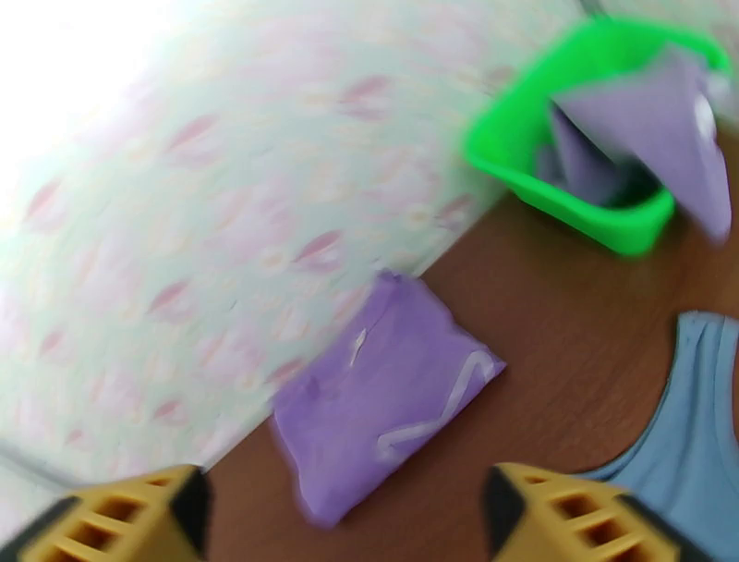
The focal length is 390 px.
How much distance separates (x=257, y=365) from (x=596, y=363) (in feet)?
1.364

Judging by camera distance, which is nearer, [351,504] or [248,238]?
[351,504]

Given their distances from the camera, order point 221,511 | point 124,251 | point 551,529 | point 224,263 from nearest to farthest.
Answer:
point 551,529 → point 124,251 → point 224,263 → point 221,511

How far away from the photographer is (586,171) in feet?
1.023

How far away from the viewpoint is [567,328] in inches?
12.27

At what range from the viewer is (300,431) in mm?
419

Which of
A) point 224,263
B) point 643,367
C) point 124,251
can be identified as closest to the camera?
point 643,367

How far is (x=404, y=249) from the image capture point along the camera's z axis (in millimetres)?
496

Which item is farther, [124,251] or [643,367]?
[124,251]

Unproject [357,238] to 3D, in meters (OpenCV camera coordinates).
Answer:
(0.007, -0.065, 0.468)

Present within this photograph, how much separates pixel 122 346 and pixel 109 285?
0.292 feet

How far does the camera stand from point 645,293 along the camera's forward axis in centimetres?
27.1

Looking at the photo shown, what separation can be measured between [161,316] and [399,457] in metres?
0.314

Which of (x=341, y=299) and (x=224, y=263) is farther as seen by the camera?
(x=341, y=299)

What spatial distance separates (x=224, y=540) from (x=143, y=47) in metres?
0.594

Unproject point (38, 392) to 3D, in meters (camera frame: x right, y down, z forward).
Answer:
(-0.458, 0.145, 0.403)

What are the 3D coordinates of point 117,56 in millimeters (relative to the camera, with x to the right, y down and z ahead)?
(-227, -227, 265)

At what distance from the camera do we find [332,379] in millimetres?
442

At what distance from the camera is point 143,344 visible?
1.435 ft

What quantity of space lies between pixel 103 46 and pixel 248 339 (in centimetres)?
39.7

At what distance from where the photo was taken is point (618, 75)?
0.391 m

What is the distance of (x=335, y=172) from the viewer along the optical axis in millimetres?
415

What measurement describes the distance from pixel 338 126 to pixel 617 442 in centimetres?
40.1
